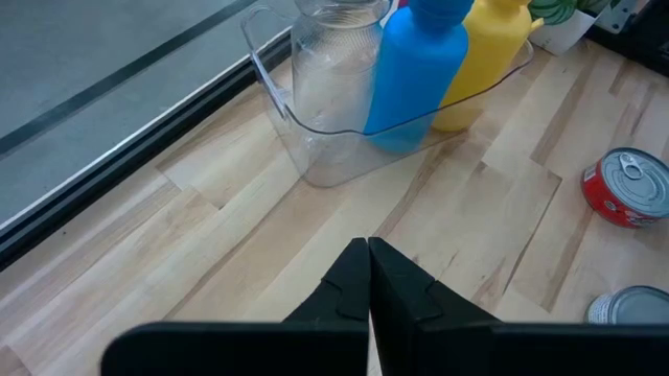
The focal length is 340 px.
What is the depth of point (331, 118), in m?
0.295
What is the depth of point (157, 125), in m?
0.352
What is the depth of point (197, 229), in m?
0.320
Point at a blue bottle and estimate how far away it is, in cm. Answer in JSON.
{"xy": [423, 42], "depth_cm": 26.3}
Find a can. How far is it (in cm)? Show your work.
Position in the image: (625, 181)
Edges: (625, 147), (625, 227)
Span in pixels = 227 - 147 = 80 px
Physical span ≈ 9.0 cm
Distance from the camera = focal length × physical span / span in pixels = 340 × 9.0 / 80 = 38.2 cm
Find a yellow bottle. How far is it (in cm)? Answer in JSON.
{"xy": [498, 22], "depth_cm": 28.3}
